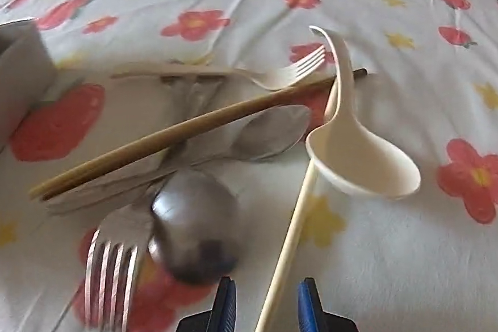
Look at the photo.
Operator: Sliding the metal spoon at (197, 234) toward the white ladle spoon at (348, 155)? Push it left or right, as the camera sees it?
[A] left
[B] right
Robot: B
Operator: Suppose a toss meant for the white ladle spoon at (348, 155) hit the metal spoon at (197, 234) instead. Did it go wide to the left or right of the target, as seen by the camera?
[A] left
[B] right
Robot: A
